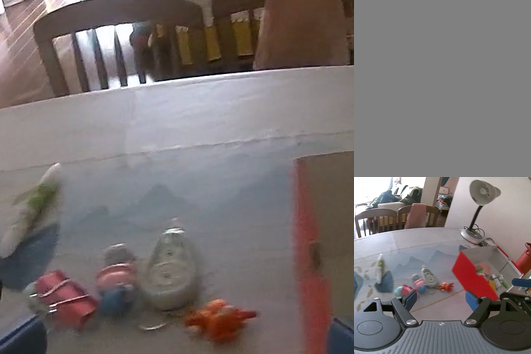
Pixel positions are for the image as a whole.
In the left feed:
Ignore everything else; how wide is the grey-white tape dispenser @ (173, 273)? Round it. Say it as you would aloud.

Five centimetres.

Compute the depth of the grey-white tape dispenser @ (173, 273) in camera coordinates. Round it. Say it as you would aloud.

Thirty-nine centimetres.

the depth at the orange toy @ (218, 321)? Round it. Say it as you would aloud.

Thirty-five centimetres.

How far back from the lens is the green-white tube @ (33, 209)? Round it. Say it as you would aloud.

Fifty centimetres.

